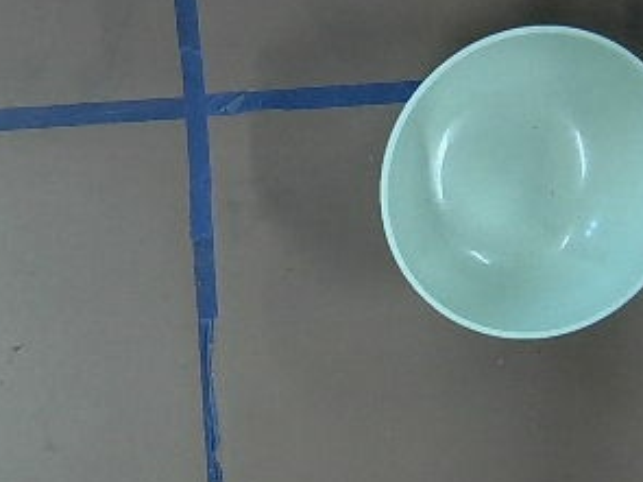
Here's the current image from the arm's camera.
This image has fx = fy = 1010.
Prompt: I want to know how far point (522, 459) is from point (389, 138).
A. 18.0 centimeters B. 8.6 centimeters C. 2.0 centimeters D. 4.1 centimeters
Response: A

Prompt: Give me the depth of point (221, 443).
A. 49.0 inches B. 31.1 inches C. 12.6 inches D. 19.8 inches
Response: D

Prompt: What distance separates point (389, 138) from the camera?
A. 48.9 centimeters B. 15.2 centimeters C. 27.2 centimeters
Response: A

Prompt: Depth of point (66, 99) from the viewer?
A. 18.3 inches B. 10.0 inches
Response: A

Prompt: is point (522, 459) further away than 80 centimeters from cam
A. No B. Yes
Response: A

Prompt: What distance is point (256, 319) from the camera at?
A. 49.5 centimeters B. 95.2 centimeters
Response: A

